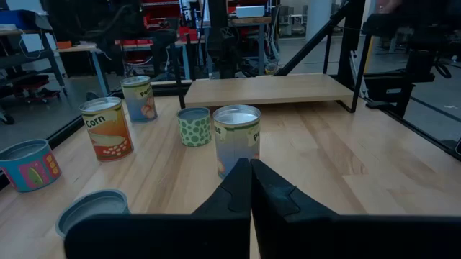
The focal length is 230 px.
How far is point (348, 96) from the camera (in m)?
0.546
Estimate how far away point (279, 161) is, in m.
0.399
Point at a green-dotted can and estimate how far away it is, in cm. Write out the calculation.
Location: (194, 119)
Opposite edges: (193, 108), (195, 146)
Apparent size = sqrt((195 - 193)^2 + (146 - 108)^2) = 38 px
Actual size ≈ 7.9 cm
Distance from the camera = focal length * actual size / apparent size = 230 * 7.9 / 38 = 47.8 cm
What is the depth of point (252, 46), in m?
3.403
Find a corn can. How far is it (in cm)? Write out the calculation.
Location: (103, 114)
Opposite edges: (98, 98), (118, 158)
Apparent size = sqrt((118 - 98)^2 + (158 - 98)^2) = 63 px
Actual size ≈ 11.5 cm
Distance from the camera = focal length * actual size / apparent size = 230 * 11.5 / 63 = 42.0 cm
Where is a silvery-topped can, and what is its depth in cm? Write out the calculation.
Location: (235, 118)
Opposite edges: (216, 142), (258, 139)
Apparent size = sqrt((258 - 216)^2 + (142 - 139)^2) = 42 px
Actual size ≈ 5.7 cm
Distance from the camera = focal length * actual size / apparent size = 230 * 5.7 / 42 = 31.2 cm
